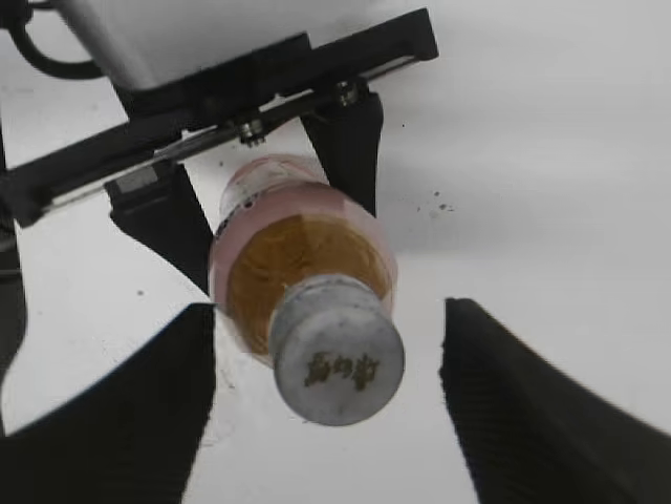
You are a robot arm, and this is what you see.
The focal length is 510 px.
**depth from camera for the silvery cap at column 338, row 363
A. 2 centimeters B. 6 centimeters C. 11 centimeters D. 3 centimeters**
C.

